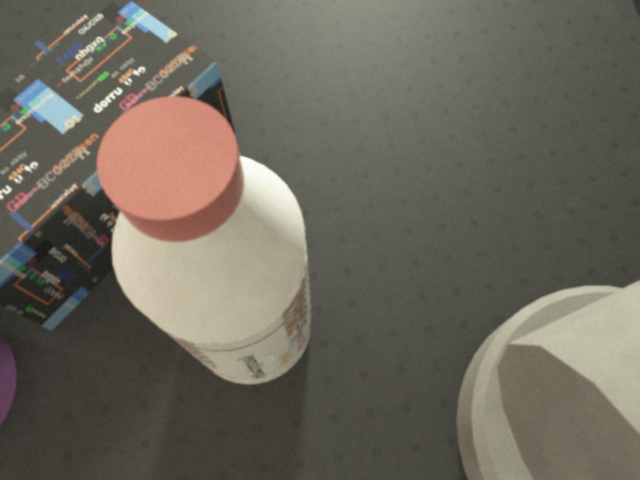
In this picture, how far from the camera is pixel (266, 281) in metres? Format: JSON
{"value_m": 0.156}

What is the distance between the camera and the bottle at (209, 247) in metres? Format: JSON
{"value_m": 0.139}

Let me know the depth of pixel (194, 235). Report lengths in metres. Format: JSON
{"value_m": 0.129}

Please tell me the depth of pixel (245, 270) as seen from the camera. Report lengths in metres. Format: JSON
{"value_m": 0.149}

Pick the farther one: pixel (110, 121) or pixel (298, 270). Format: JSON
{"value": "pixel (110, 121)"}

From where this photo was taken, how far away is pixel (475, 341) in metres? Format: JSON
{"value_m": 0.270}

